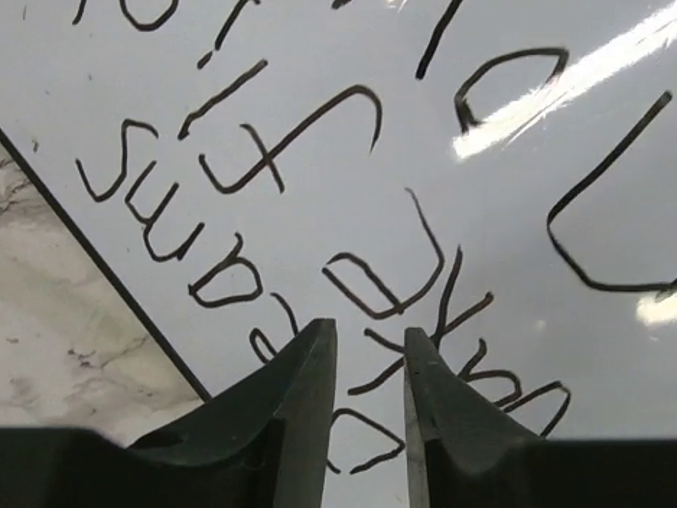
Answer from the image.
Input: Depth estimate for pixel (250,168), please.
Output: about 10 inches
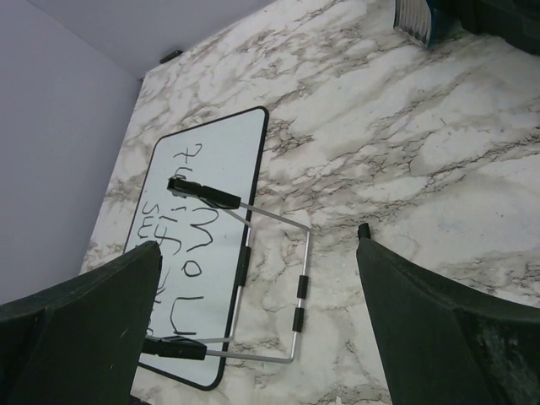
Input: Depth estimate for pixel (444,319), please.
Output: about 3 inches
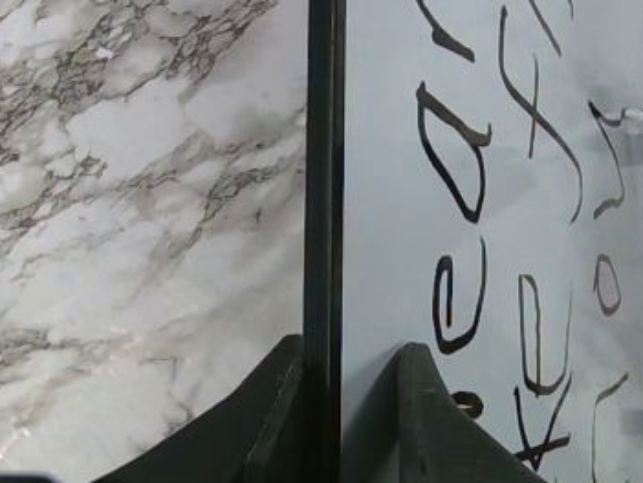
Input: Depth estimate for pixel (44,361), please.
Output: about 14 inches
